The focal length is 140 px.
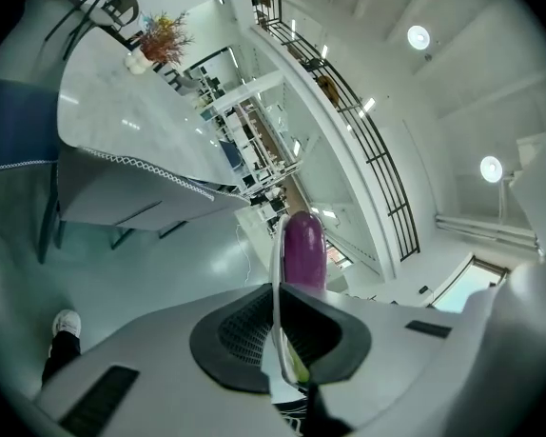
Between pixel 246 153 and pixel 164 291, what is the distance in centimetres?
278.7

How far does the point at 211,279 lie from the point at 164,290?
2.003ft

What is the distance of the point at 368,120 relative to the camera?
102.63 inches

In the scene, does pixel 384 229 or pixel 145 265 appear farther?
pixel 384 229

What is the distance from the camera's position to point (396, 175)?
2.72m

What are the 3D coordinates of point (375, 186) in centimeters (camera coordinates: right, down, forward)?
(210.3, -65.5, 255.1)

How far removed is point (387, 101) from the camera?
3055 mm

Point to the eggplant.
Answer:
(304, 248)

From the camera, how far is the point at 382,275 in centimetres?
287.4

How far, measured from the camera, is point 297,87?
246.4cm

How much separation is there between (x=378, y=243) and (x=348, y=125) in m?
2.82

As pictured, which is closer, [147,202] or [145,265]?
[147,202]

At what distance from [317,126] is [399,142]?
2.36 metres

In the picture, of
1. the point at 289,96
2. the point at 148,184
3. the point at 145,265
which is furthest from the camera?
the point at 289,96

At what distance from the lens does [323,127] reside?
8.359ft

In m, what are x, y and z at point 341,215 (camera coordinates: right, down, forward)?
(2.371, -0.089, 4.664)

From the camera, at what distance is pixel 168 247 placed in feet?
3.55

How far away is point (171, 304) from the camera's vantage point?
2.754 ft
